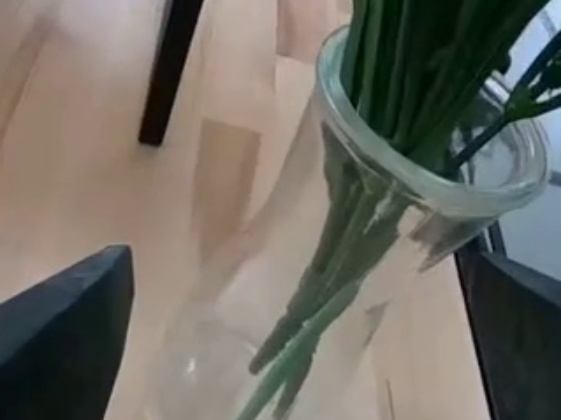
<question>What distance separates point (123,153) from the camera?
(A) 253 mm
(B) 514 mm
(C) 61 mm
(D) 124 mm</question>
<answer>A</answer>
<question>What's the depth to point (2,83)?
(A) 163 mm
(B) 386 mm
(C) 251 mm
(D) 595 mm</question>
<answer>C</answer>
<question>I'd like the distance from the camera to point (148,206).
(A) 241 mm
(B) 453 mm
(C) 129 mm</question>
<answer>A</answer>
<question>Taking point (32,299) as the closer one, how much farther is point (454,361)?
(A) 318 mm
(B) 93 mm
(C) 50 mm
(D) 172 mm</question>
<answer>D</answer>
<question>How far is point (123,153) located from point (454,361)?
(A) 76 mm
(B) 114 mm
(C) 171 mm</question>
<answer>C</answer>
